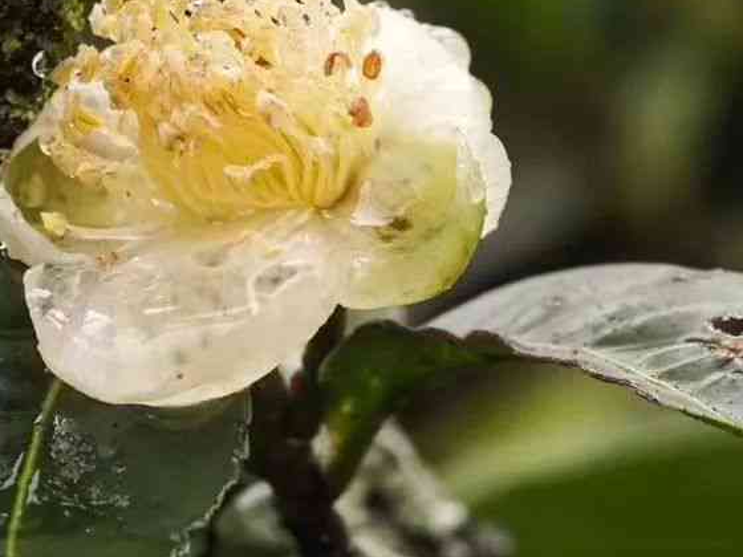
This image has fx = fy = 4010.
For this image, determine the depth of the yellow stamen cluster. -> approx. 242mm
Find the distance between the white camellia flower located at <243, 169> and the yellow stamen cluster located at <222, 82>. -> approx. 5mm
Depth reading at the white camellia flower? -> approx. 242mm
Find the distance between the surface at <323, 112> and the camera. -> approx. 244mm
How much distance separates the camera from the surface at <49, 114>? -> approx. 239mm
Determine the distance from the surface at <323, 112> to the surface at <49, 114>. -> approx. 17mm
